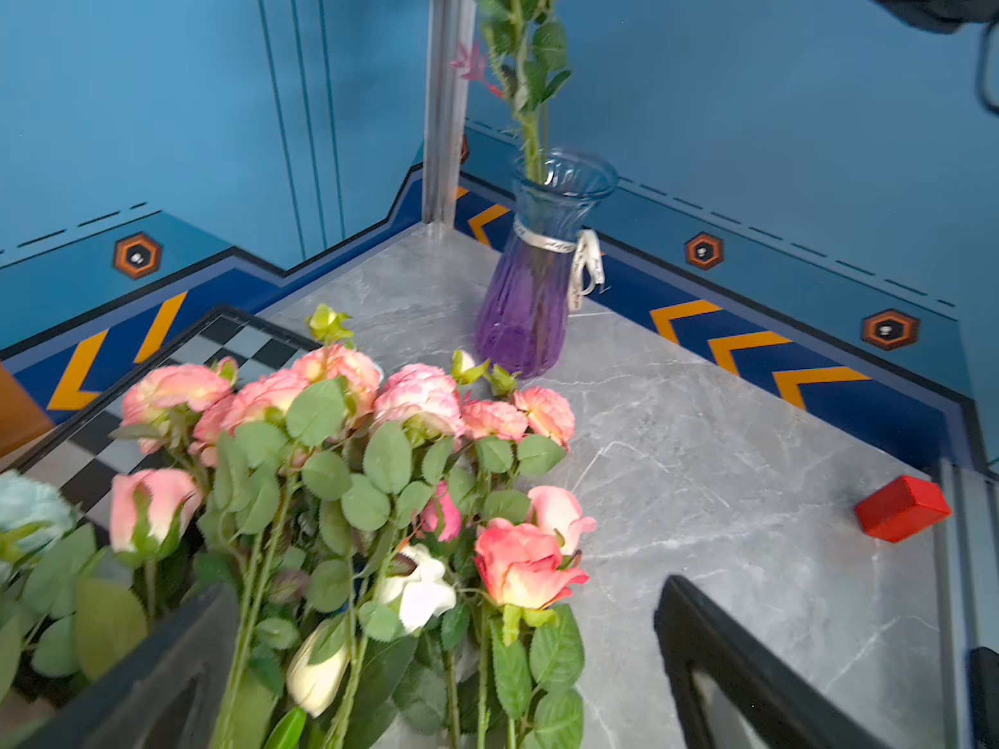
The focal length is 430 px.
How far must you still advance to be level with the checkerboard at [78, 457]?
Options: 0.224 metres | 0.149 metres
0.224 metres
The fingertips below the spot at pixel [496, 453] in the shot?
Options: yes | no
yes
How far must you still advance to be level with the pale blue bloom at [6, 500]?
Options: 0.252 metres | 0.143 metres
0.143 metres
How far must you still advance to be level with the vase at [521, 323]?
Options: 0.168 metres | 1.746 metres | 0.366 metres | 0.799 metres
0.366 metres
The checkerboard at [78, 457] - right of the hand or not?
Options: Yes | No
No
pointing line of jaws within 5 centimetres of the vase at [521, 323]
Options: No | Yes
No
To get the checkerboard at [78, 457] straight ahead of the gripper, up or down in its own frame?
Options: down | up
down
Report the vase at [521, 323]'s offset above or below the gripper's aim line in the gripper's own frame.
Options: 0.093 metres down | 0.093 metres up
0.093 metres down
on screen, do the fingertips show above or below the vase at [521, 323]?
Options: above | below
below
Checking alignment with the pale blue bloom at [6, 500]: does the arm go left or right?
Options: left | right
left
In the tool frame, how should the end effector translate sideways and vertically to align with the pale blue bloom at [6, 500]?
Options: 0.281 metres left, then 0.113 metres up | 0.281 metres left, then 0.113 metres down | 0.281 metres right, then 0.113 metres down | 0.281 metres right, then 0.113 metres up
0.281 metres left, then 0.113 metres down
